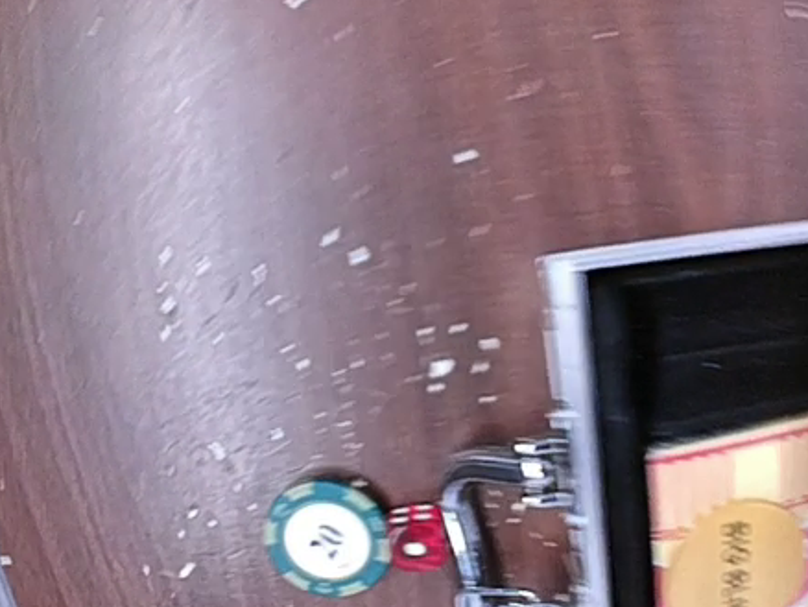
If only a small saucer is free to put one down on, which would fit on it more easily, the small red die at (415, 524) or the green chip at (329, 547)? The small red die
At the same distance, could all of the small red die at (415, 524) be captured in a frame sized to just contain the green chip at (329, 547)? Yes
